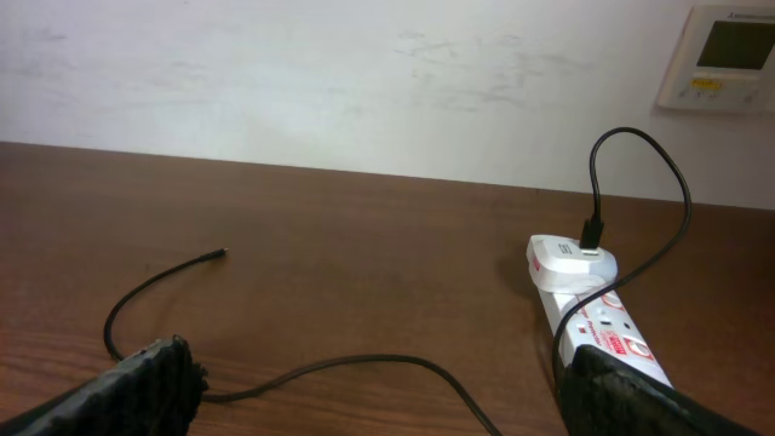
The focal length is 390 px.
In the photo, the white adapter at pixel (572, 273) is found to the right of the gripper.
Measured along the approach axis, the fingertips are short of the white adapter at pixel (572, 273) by 21.9 centimetres.
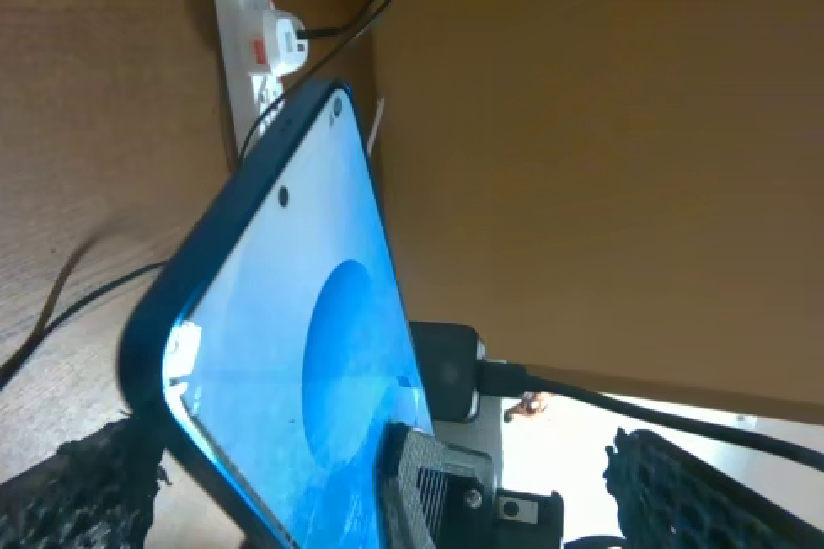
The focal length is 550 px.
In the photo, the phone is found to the left of the gripper.
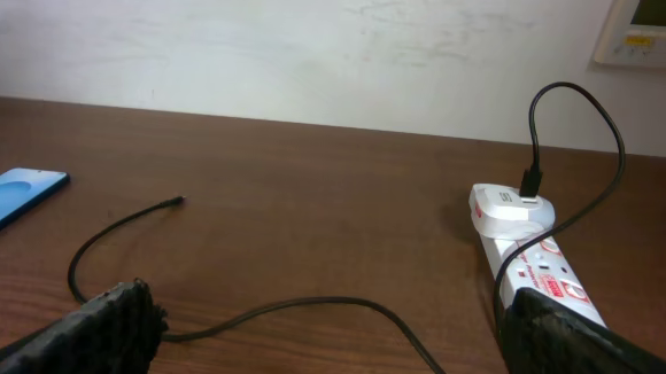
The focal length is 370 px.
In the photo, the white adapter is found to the right of the gripper.
